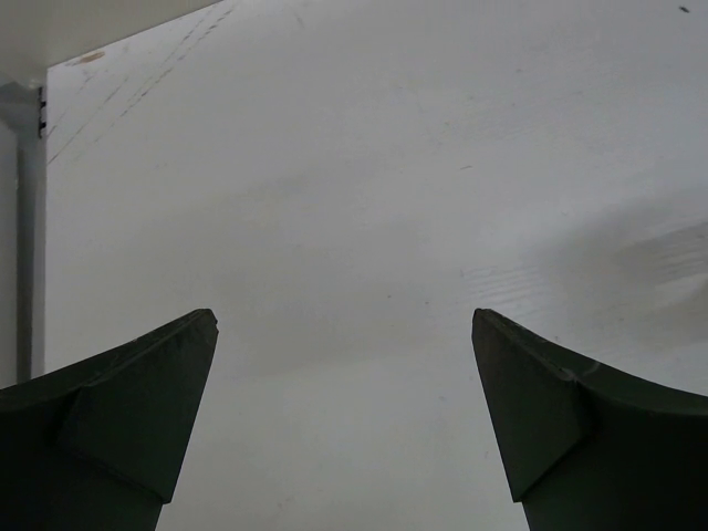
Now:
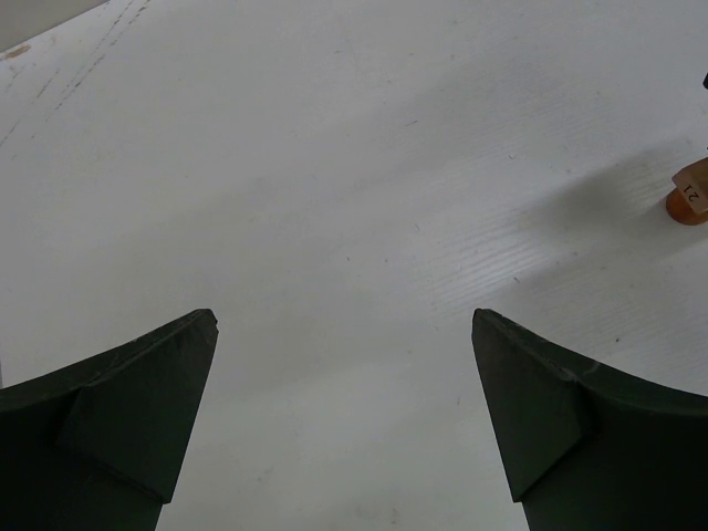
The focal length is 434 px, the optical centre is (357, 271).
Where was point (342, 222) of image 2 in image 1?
[386, 260]
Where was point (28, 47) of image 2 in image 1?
[102, 53]
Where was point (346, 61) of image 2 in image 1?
[406, 98]
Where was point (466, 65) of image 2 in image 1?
[526, 115]
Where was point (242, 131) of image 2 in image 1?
[297, 156]
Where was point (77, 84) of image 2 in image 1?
[144, 94]
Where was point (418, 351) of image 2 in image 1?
[450, 398]
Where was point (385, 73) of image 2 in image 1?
[444, 115]
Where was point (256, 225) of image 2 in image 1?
[301, 251]
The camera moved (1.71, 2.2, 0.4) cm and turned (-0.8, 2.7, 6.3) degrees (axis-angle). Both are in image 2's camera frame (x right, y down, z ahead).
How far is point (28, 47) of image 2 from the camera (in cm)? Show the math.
Match in image 1: (102, 53)
Lens distortion: small
Corrected for the turn = (102, 53) rotated by (0.8, -2.7, -6.3) degrees = (48, 70)
Shift in y = 70 - 47 = 23 px
Pixels from centre = 70 - 271 = -201 px
Depth = (focal length * move down - pixels from centre * move ahead) / shift = (434 * 2.2 - (-201) * 0.4) / 23 = (954.8 - (-80.4)) / 23 = 1035.2 / 23 = 45.0 cm
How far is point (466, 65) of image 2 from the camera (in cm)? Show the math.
Match in image 1: (526, 115)
Lens distortion: small
Corrected for the turn = (526, 115) rotated by (0.8, -2.7, -6.3) degrees = (486, 94)
Shift in y = 94 - 65 = 29 px
Pixels from centre = 94 - 271 = -177 px
Depth = (focal length * move down - pixels from centre * move ahead) / shift = (434 * 2.2 - (-177) * 0.4) / 29 = (954.8 - (-70.8)) / 29 = 1025.6 / 29 = 35.4 cm
